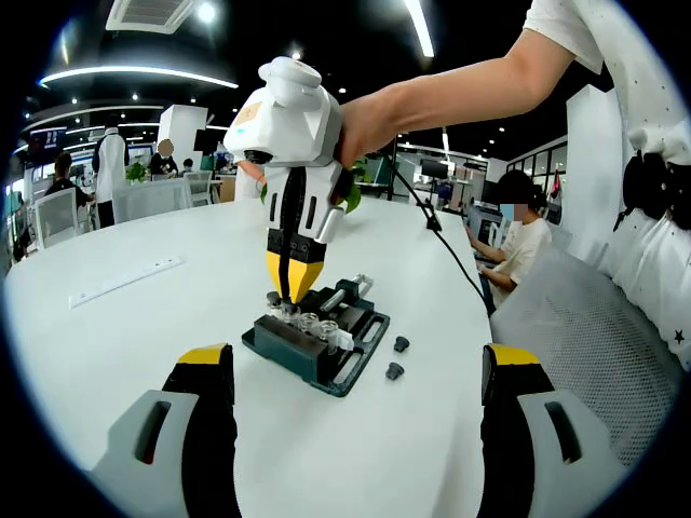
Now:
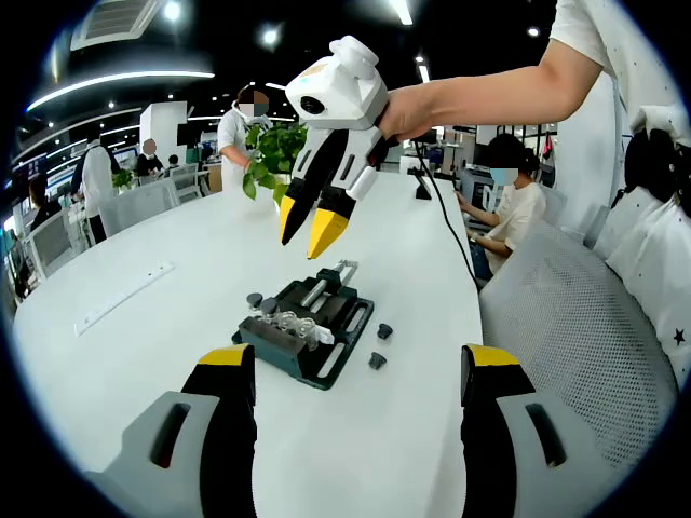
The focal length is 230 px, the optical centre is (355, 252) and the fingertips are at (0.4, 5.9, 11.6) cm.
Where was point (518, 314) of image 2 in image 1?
[528, 335]
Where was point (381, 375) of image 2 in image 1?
[398, 385]
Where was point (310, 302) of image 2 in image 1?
[329, 309]
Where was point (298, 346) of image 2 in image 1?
[318, 348]
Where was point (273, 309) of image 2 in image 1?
[294, 309]
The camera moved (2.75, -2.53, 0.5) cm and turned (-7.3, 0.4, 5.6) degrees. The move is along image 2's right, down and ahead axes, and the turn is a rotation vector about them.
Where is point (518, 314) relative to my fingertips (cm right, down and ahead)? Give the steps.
Same point in image 1: (528, 335)
Lens distortion: too large to triangulate
Depth ≈ 24.4 cm
Right of the camera ≈ 22.1 cm
Down from the camera ≈ 8.4 cm
Offset = (right, down, depth) - fingertips = (22.1, 8.4, 24.4) - (0.4, 5.9, 11.6) = (21.7, 2.5, 12.8) cm
Between the fingers? no
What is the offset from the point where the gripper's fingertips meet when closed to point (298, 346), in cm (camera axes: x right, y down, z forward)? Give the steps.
Same point in image 1: (318, 348)
Lens distortion: too large to triangulate
Depth ≈ 20.0 cm
Right of the camera ≈ -5.4 cm
Down from the camera ≈ 9.0 cm
Offset = (right, down, depth) - fingertips = (-5.4, 9.0, 20.0) - (0.4, 5.9, 11.6) = (-5.8, 3.1, 8.4) cm
Between the fingers? no
